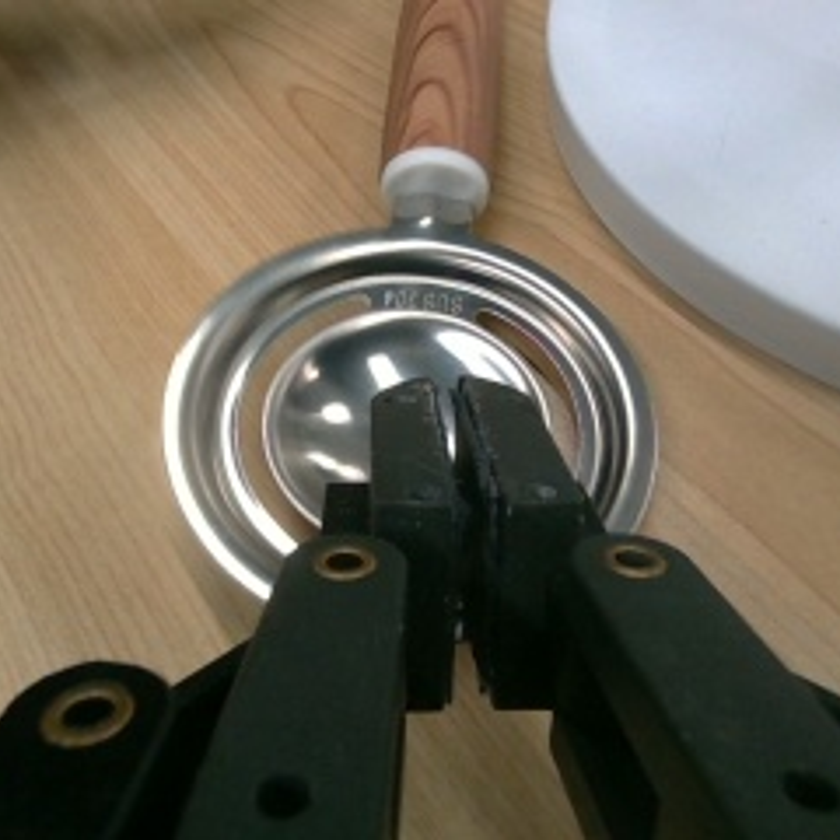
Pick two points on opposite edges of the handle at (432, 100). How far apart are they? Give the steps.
True size: about 2.1 cm
Edge pixels: (391, 96), (495, 108)
Size in pixels = sqrt((495 - 391)^2 + (108 - 96)^2) = 105 px
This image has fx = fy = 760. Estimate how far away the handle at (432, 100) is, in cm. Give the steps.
Distance = focal length * true size / size in pixels = 760 * 2.1 / 105 = 15.2 cm
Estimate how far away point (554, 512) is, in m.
0.074
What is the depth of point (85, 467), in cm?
13.7
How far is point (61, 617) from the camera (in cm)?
12.2
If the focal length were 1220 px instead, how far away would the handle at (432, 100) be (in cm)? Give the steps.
Distance = focal length * true size / size in pixels = 1220 * 2.1 / 105 = 24.4 cm
